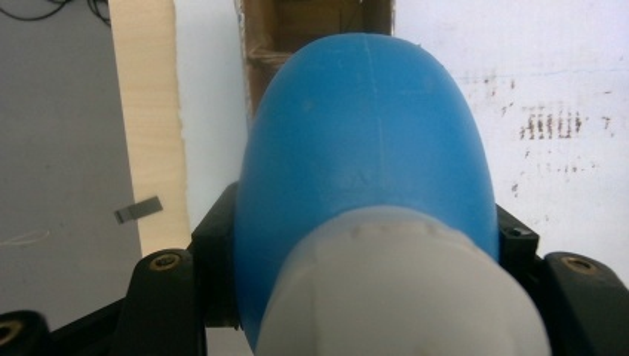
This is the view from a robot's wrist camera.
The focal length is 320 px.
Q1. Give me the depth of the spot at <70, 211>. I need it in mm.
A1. approximately 1127 mm

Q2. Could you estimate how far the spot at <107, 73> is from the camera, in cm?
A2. approximately 104.8 cm

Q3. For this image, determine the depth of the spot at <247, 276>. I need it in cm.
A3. approximately 8.4 cm

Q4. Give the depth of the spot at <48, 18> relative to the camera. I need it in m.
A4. approximately 1.039 m

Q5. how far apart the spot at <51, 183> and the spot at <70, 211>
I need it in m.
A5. approximately 0.116 m

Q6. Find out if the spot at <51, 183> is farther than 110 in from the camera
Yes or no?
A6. no

